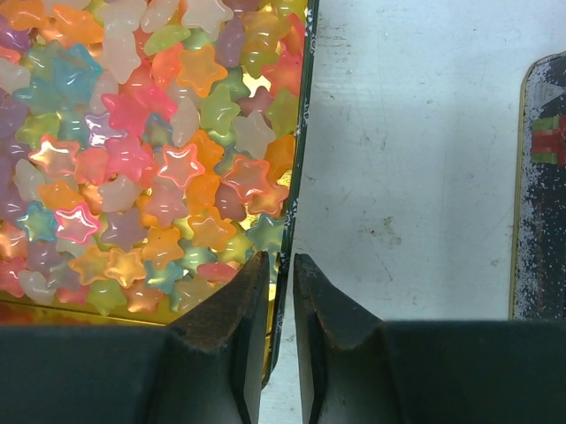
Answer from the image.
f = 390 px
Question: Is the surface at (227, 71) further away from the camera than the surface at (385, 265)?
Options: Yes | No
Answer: No

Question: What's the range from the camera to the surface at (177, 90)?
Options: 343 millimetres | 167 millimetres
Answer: 167 millimetres

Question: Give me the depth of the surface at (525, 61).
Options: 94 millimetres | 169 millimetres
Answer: 169 millimetres

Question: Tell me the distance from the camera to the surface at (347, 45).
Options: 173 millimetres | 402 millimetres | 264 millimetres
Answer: 173 millimetres

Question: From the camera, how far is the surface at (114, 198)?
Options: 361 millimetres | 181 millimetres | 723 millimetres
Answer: 181 millimetres

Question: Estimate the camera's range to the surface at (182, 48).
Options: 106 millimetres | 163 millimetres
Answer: 163 millimetres

